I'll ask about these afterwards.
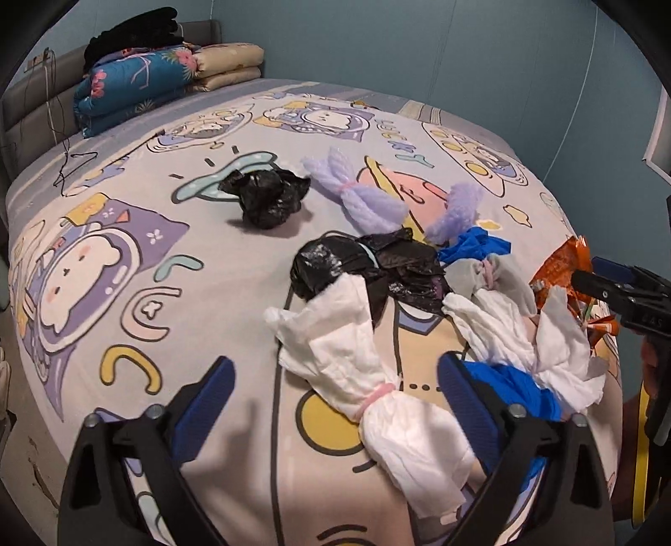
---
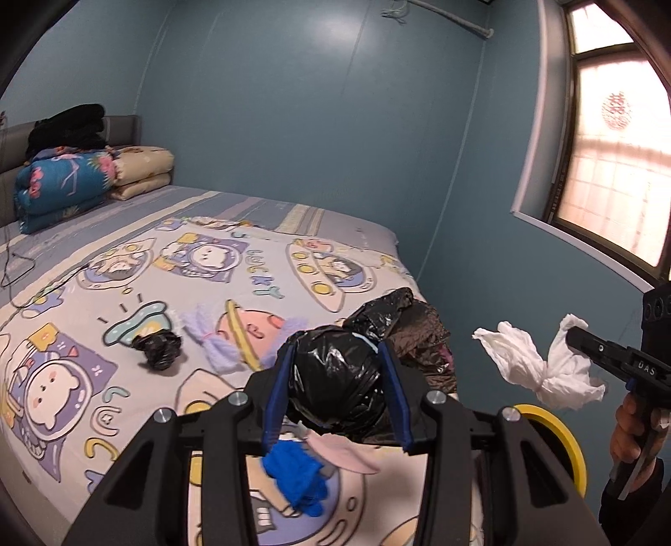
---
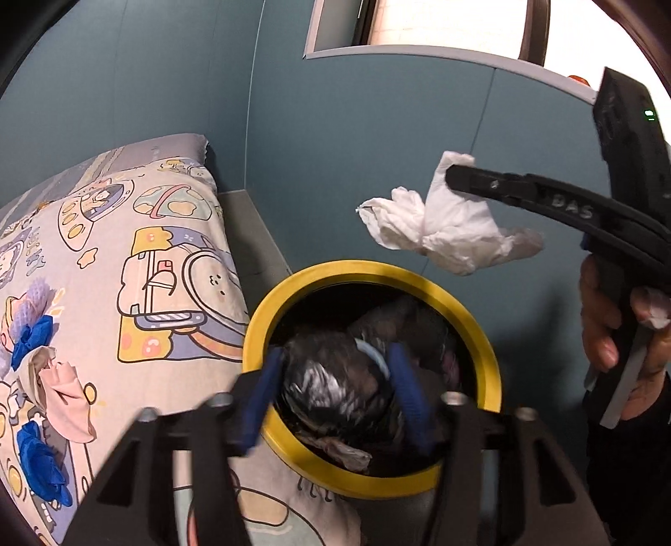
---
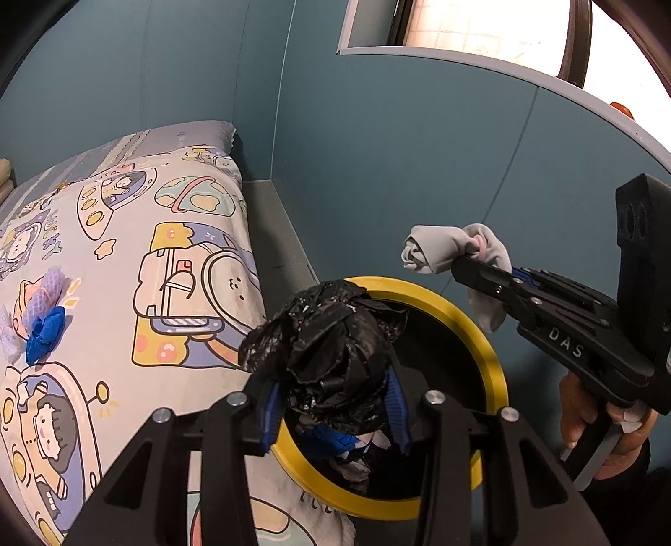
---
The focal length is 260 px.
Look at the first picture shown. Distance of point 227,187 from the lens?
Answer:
About 0.207 m.
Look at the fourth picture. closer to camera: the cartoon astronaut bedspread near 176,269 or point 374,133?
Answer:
The cartoon astronaut bedspread near 176,269.
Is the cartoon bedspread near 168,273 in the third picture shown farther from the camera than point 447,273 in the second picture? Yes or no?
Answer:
No.
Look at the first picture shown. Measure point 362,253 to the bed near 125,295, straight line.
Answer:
About 0.194 m.
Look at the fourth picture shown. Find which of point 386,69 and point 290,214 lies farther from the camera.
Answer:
Point 290,214.
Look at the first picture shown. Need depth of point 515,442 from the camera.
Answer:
About 0.047 m.
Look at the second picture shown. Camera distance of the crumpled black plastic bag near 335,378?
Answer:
About 0.101 m.
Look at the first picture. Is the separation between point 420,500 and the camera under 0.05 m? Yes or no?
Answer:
No.
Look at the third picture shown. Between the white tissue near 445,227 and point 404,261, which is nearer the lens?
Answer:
The white tissue near 445,227.
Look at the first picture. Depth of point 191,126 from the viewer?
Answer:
About 0.431 m.
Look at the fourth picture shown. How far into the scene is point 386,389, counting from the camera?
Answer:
About 0.094 m.
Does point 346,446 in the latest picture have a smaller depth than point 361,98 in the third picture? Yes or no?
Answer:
Yes.
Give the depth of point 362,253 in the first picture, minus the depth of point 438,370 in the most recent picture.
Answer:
-0.156 m.
